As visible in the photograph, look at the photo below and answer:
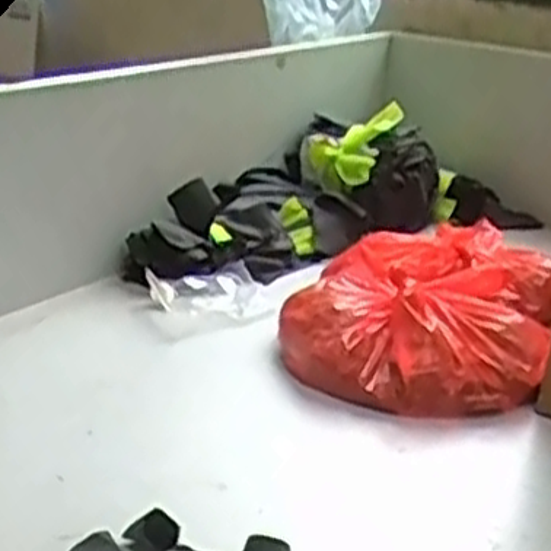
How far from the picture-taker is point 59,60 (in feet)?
6.90

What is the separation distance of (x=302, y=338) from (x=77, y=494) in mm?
295

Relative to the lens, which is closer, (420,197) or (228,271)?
(228,271)

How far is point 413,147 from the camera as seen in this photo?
1.37 metres

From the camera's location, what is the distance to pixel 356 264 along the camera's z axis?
1125mm

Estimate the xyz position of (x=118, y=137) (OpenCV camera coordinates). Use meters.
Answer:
(-0.195, -0.171, 1.253)

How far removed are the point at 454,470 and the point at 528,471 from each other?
0.224 feet

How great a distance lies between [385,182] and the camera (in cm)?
135.3

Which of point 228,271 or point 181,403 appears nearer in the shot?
point 181,403

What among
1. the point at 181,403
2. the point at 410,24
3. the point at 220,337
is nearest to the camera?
the point at 181,403

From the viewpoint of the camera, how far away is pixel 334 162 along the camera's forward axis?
53.75 inches

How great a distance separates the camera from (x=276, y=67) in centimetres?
138.3

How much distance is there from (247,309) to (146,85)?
0.30 m

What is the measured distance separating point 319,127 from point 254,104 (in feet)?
0.41

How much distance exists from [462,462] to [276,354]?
0.817 ft

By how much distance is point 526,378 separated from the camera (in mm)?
958

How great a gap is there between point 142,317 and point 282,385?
21.7 cm

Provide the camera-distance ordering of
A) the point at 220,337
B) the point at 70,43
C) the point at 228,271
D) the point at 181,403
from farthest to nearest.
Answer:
1. the point at 70,43
2. the point at 228,271
3. the point at 220,337
4. the point at 181,403

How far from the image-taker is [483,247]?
3.925ft

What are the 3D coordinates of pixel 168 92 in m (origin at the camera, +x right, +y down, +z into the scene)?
(-0.132, -0.224, 1.245)

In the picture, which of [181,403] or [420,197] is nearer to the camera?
[181,403]

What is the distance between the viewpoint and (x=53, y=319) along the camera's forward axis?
1.09m

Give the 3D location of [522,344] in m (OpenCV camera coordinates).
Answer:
(0.244, 0.069, 0.983)
